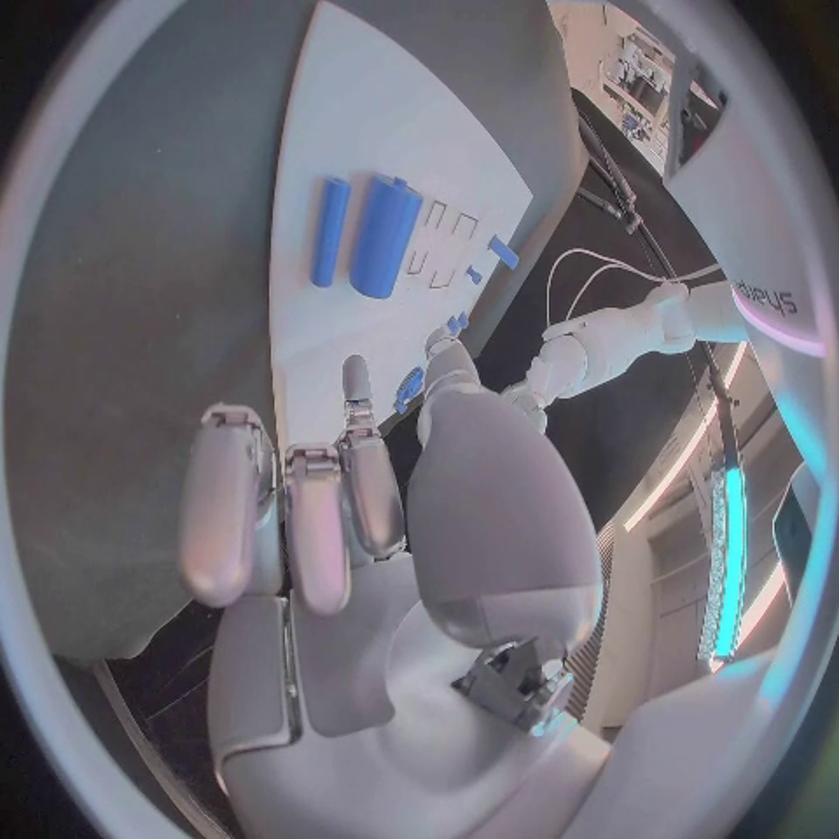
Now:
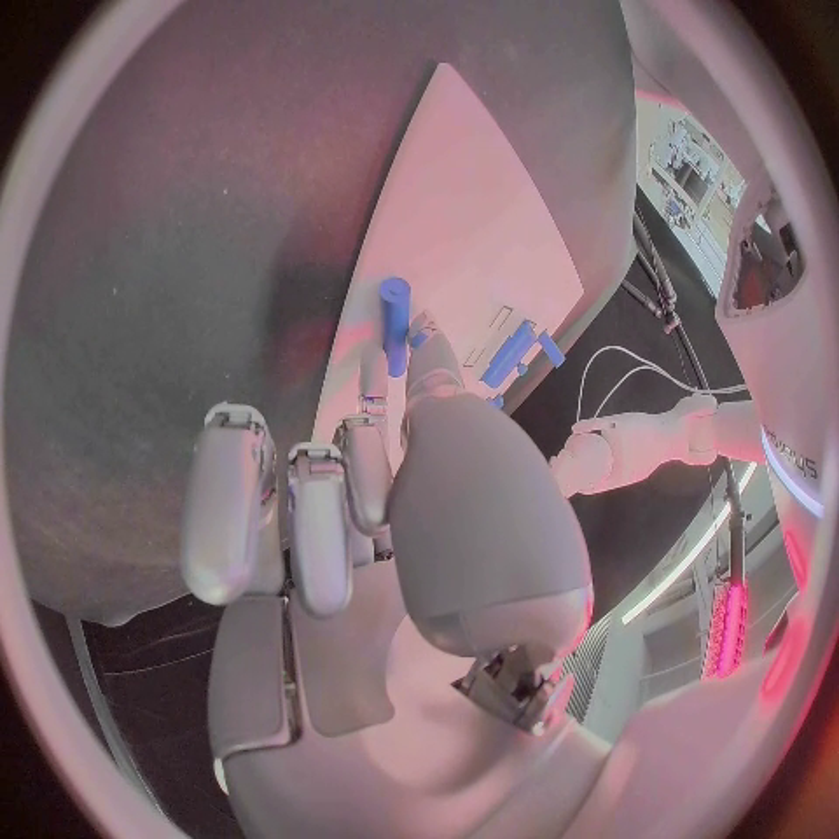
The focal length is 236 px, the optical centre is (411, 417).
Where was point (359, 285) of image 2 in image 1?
[286, 202]
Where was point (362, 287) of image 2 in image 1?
[289, 203]
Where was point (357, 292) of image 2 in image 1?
[285, 208]
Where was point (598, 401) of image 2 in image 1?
[567, 304]
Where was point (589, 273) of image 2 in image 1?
[535, 175]
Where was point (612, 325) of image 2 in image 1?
[572, 231]
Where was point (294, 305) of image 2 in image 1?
[232, 233]
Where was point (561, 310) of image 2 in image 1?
[510, 213]
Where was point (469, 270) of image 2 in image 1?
[391, 171]
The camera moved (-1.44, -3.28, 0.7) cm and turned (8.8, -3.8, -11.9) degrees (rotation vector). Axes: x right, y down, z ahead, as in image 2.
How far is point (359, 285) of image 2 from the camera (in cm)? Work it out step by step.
Match in image 1: (286, 202)
Lens distortion: too large to triangulate
Depth ≈ 9.5 cm
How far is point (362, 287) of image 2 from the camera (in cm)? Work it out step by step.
Match in image 1: (289, 203)
Lens distortion: too large to triangulate
Depth ≈ 9.7 cm
